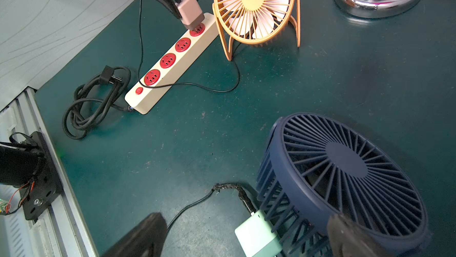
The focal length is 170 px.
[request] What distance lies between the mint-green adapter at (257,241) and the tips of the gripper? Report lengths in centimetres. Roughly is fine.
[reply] 13
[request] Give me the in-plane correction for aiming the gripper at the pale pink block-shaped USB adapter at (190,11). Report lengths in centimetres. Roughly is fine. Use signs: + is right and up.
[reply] (-10, 12)
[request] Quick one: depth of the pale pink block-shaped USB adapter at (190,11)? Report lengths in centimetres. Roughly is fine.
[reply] 32
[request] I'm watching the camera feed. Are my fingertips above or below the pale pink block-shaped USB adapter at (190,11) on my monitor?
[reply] below
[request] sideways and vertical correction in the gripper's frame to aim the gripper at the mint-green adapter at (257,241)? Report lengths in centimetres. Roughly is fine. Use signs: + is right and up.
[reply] (2, -11)
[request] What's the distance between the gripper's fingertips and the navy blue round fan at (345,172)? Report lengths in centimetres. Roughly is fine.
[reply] 10
